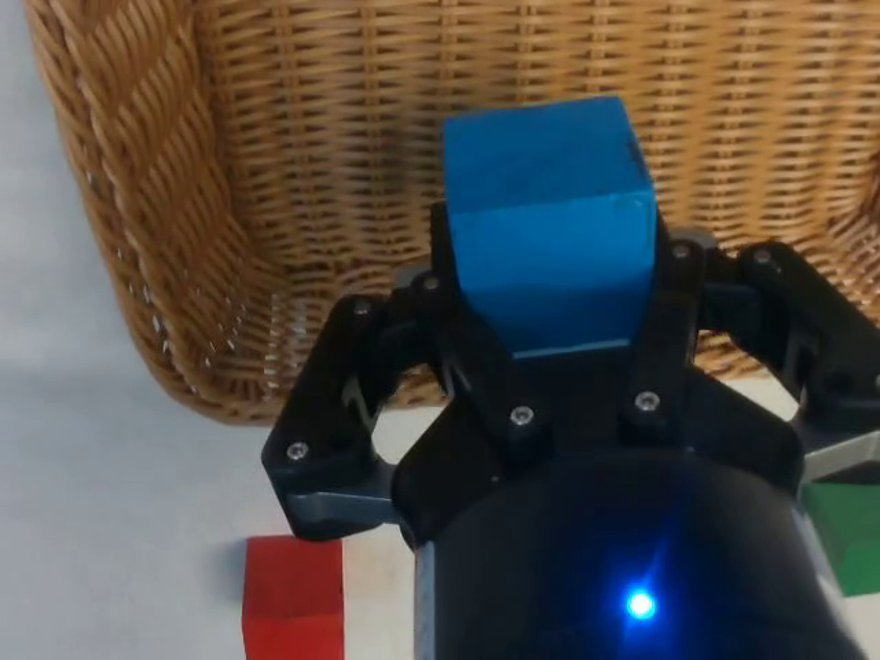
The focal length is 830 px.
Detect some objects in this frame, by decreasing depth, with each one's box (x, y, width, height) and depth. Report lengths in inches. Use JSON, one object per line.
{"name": "green block", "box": [802, 483, 78, 114], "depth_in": 17.0}
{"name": "red block", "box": [242, 536, 102, 124], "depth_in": 16.0}
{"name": "wicker basket", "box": [26, 0, 854, 421], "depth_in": 11.4}

